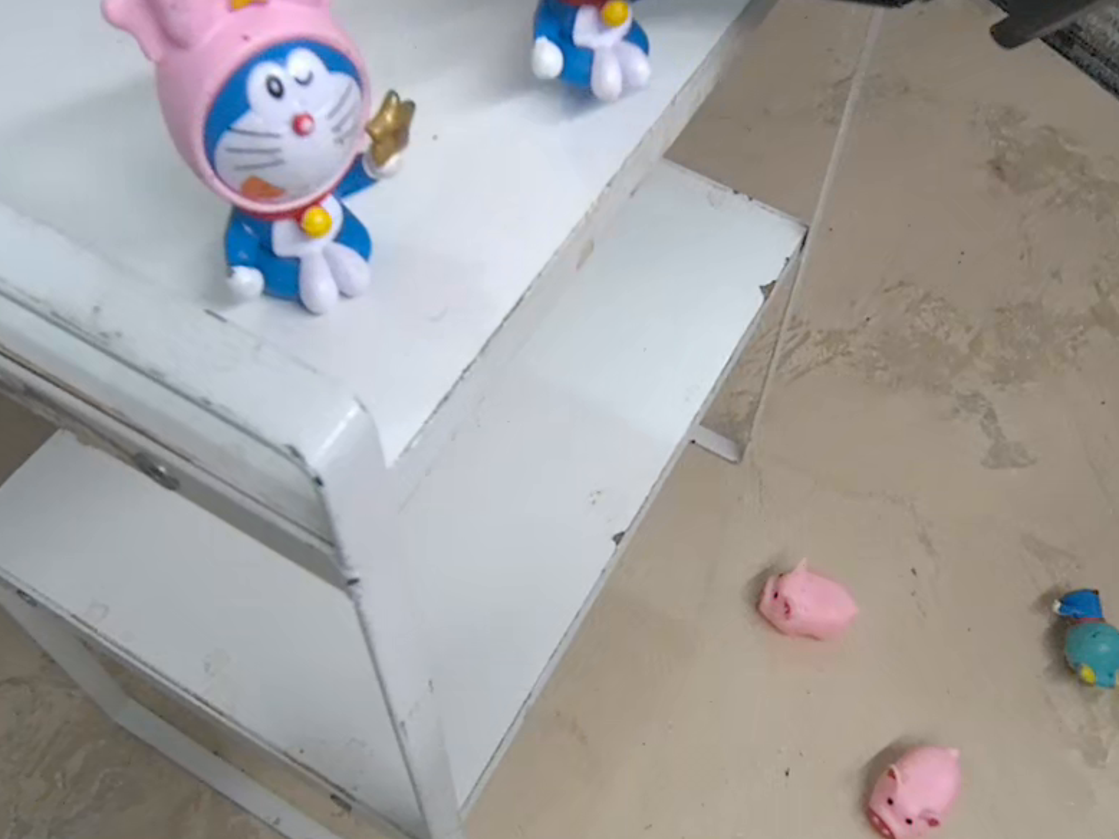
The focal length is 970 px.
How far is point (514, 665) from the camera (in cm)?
31.7
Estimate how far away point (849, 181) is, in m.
0.69
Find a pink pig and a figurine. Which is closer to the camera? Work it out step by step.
Pink pig: pixel (918, 785), depth ≈ 44.9 cm
Figurine: pixel (237, 30), depth ≈ 12.9 cm
Depths: 12.9 < 44.9
Closer to the camera: figurine
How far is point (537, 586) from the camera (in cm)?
33.2
